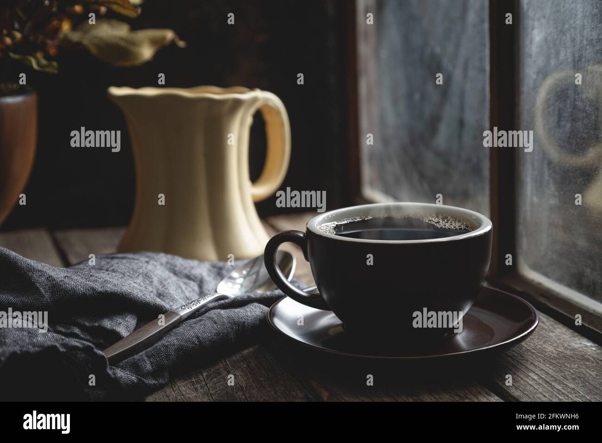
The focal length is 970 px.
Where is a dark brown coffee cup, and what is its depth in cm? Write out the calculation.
Location: (389, 269)
Endpoints: (268, 271), (488, 266)
Apparent size = sqrt((488 - 268)**2 + (271 - 266)**2) = 220 px
Real size ~ 11.9 cm
Distance = focal length * real size / apparent size = 970 * 11.9 / 220 = 52.5 cm
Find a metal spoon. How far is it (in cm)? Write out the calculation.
Location: (225, 288)
Endpoints: (106, 356), (292, 256)
Apparent size = sqrt((292 - 106)**2 + (356 - 256)**2) = 211 px
Real size ~ 13.4 cm
Distance = focal length * real size / apparent size = 970 * 13.4 / 211 = 61.6 cm
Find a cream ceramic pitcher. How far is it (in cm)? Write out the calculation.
Location: (200, 169)
Endpoints: (198, 258), (202, 86)
Apparent size = sqrt((202 - 198)**2 + (258 - 86)**2) = 172 px
Real size ~ 13.6 cm
Distance = focal length * real size / apparent size = 970 * 13.6 / 172 = 76.7 cm
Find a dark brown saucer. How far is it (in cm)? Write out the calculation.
Location: (474, 338)
Endpoints: (279, 332), (535, 328)
Apparent size = sqrt((535 - 279)**2 + (332 - 328)**2) = 256 px
Real size ~ 14.6 cm
Distance = focal length * real size / apparent size = 970 * 14.6 / 256 = 55.3 cm
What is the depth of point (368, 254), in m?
0.52
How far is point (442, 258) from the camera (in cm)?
51.4
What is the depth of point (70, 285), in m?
0.57
